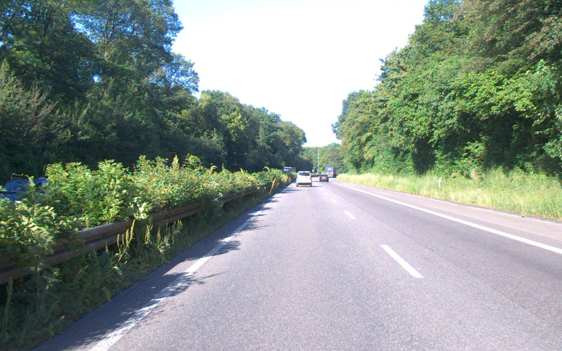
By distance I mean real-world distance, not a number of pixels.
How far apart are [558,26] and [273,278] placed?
672 inches

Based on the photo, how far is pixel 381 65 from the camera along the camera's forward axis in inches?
2776

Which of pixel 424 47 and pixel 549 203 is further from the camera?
pixel 424 47

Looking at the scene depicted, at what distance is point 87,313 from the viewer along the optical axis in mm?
6675

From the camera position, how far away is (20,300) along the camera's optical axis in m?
6.25

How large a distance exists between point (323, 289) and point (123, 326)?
287cm

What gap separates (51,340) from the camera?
5.59m

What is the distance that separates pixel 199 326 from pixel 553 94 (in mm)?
25744

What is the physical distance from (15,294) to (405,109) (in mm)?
47626

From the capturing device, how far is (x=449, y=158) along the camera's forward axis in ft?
161

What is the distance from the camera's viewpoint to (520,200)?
24.1 metres

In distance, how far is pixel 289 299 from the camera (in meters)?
7.37

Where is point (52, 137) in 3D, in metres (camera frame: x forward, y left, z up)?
(50.03, 18.36, 2.91)

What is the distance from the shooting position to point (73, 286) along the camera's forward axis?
6.94 meters

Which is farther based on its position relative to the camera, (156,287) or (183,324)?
(156,287)

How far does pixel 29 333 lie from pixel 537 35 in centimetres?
2248

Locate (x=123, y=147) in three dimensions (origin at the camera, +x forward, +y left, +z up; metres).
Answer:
(59.74, 15.18, 2.58)

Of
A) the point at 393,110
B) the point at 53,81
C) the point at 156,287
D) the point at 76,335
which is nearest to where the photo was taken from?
the point at 76,335

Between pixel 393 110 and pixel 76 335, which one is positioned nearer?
pixel 76 335

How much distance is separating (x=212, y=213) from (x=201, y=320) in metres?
11.3

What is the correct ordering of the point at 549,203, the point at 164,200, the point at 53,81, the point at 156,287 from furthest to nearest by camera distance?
the point at 53,81 → the point at 549,203 → the point at 164,200 → the point at 156,287

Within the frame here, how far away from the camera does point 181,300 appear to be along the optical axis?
7388 millimetres

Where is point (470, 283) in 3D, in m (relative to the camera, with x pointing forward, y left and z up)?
(8.39, -2.67, -1.44)
